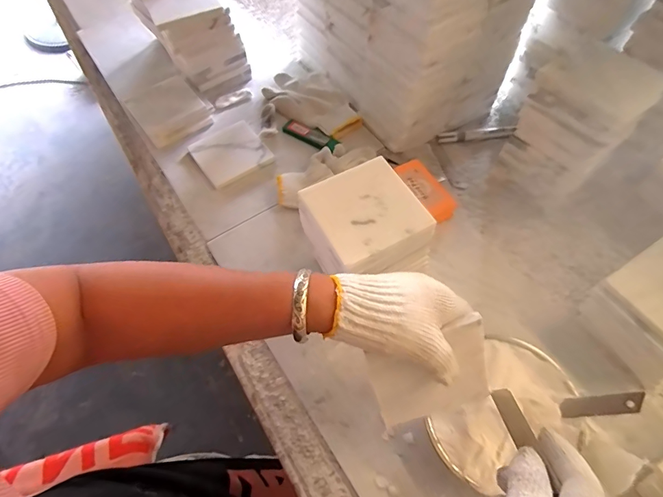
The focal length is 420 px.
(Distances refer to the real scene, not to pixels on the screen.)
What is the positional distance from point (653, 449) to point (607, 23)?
494 millimetres

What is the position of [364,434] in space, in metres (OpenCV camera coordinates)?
(0.033, 0.191, 0.429)

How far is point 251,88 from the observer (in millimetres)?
743

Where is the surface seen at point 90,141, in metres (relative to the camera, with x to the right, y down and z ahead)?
(-1.062, -0.473, 1.840)

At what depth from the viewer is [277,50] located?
2.621 feet

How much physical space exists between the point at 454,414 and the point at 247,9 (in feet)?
2.90

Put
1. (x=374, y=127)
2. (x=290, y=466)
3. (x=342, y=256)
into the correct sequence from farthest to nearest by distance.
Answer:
(x=374, y=127), (x=290, y=466), (x=342, y=256)

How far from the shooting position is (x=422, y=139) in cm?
65.4

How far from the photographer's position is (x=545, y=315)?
50.8cm

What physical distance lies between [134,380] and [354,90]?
3.865 feet

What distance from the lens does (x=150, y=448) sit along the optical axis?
0.61 meters

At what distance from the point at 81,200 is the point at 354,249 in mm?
1702

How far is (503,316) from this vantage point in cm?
50.7

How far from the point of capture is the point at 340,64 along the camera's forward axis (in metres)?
0.68

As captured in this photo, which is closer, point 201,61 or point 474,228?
point 474,228

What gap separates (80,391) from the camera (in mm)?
1337

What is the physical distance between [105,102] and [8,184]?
1314 mm

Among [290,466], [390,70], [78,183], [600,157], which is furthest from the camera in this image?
[78,183]

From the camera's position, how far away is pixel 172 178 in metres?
0.64

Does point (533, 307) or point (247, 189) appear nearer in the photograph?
point (533, 307)

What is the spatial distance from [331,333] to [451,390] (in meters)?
0.14

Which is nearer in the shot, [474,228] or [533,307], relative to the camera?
[533,307]

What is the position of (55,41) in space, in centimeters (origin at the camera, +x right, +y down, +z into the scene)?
(-143.1, -107.6, 216.6)
